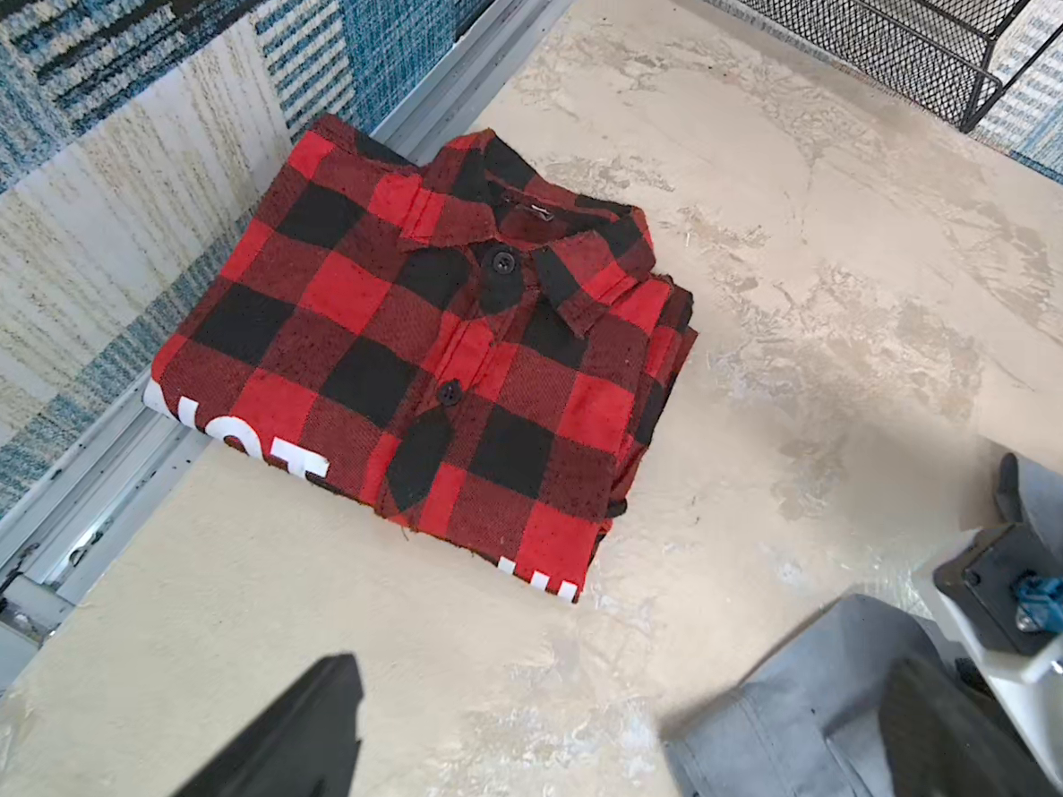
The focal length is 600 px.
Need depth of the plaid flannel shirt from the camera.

~0.340 m

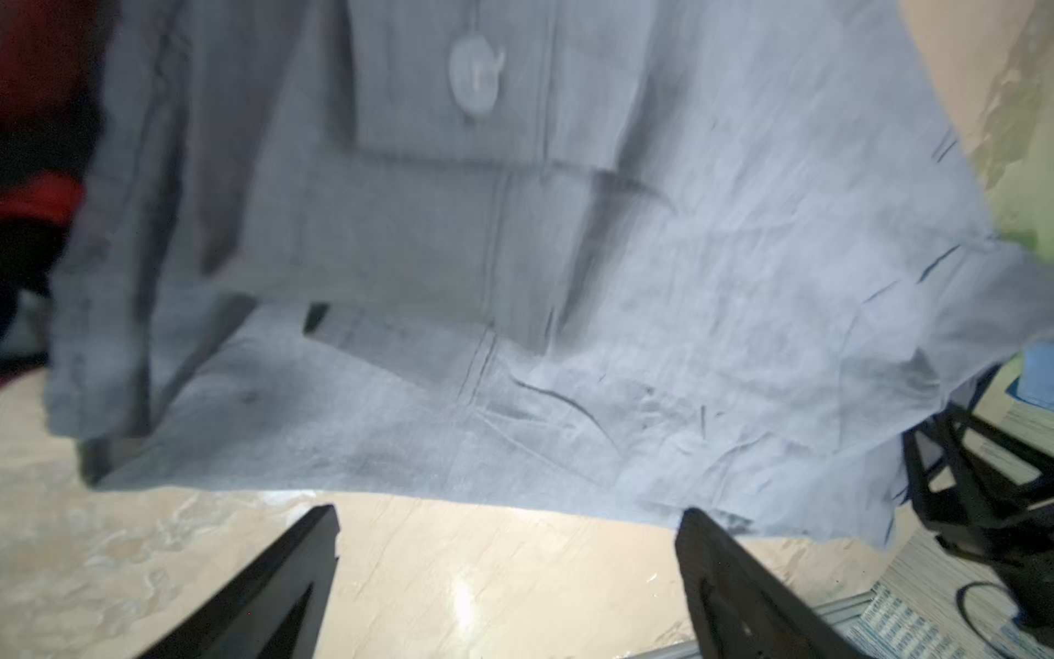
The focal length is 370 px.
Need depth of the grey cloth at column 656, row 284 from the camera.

~0.143 m

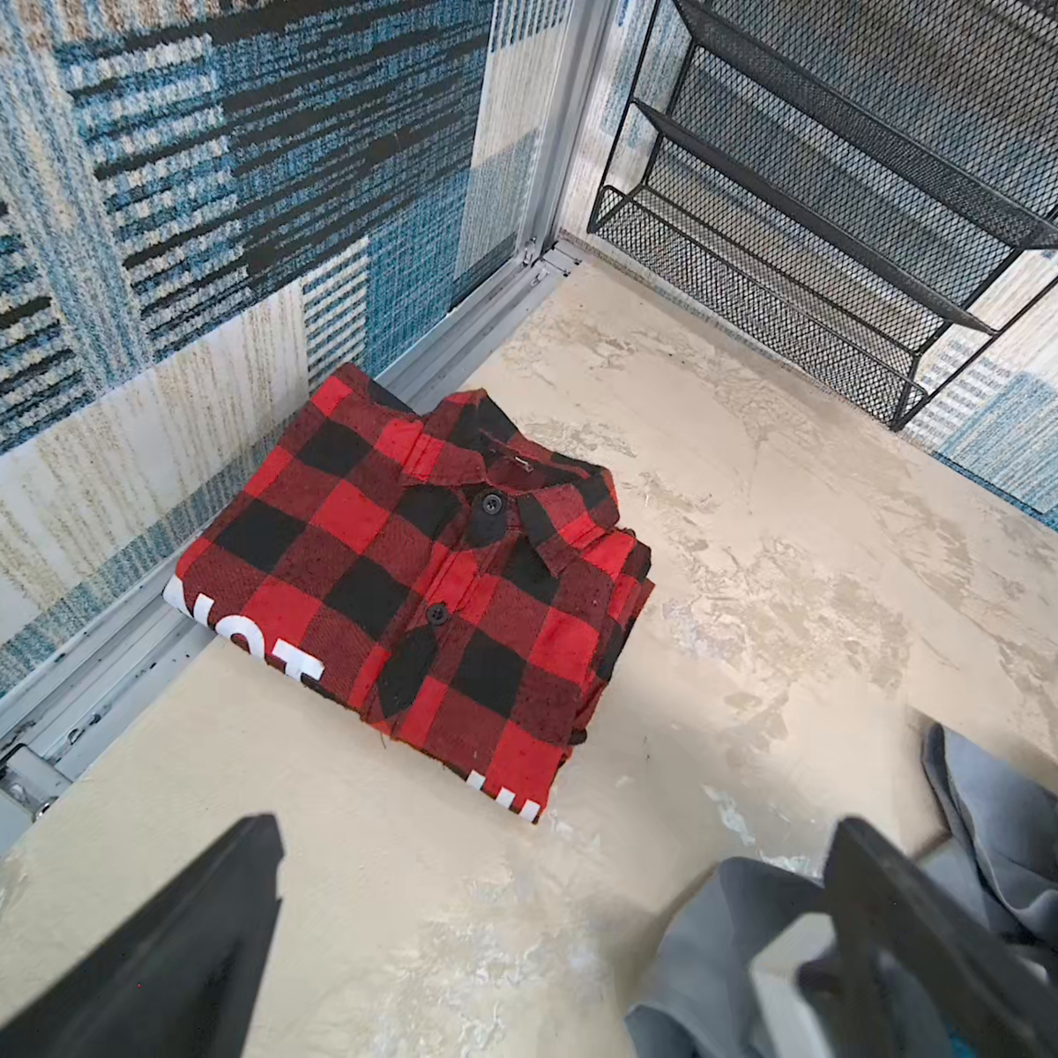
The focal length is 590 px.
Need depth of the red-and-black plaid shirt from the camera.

~0.373 m

